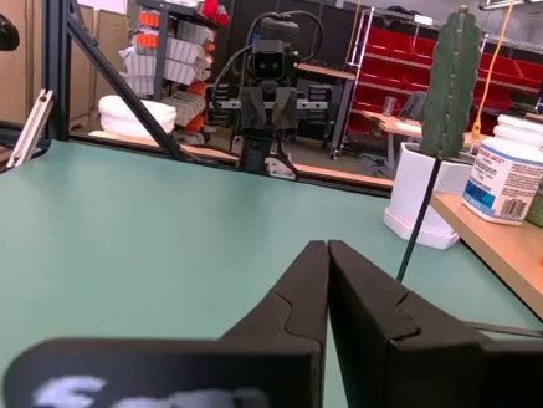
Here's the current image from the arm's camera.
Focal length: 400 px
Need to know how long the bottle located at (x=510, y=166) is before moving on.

8.3 centimeters.

